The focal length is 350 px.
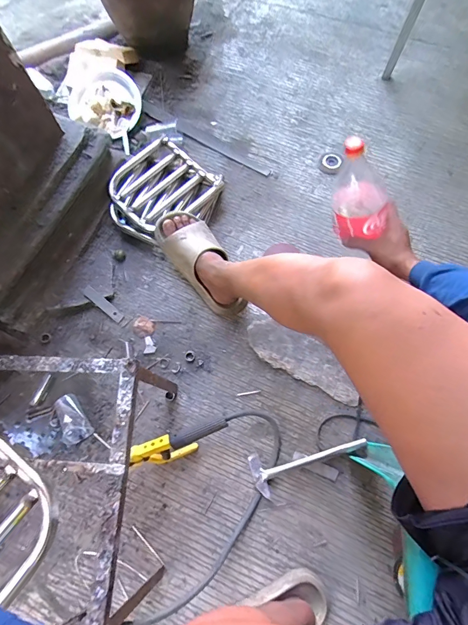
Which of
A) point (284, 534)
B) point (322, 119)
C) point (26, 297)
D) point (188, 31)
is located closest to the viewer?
point (284, 534)

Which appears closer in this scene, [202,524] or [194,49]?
[202,524]

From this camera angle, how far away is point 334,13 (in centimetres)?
119.7

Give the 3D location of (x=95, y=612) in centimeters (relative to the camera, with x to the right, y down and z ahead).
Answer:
(-17.7, 38.2, 44.5)

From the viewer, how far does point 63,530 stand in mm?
726

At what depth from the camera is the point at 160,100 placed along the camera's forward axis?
1093mm

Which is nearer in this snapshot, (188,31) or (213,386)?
(213,386)

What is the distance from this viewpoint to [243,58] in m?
1.149

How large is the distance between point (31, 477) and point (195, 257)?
521mm

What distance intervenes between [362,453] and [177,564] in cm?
44.5

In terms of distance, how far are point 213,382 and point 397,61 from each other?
3.762ft

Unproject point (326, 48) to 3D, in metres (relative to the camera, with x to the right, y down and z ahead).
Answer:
(0.302, -0.860, 1.139)

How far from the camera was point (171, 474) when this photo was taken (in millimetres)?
761

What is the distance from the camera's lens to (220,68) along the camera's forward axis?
3.763 ft

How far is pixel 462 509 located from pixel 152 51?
1.415 meters

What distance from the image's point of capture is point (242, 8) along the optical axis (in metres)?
1.234

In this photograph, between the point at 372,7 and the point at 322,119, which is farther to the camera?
the point at 372,7

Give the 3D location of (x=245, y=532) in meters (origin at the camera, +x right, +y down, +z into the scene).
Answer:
(0.023, 0.455, 0.722)

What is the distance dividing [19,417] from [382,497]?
0.823m

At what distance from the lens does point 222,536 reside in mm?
722

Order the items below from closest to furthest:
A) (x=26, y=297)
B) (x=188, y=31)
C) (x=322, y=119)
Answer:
(x=26, y=297) → (x=322, y=119) → (x=188, y=31)

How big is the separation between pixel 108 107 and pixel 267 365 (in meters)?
0.897

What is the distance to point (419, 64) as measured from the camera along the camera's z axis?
1.100 meters
